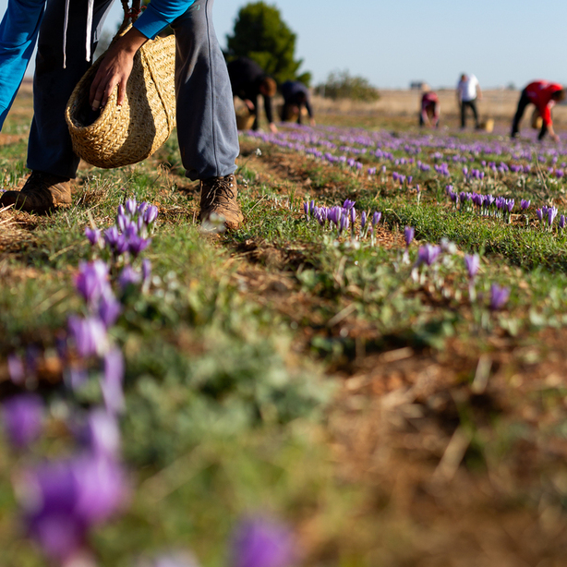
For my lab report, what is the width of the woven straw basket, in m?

0.29 metres or so.

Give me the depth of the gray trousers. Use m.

Somewhere near 2.72 metres.

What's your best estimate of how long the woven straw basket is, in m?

close to 0.43 metres

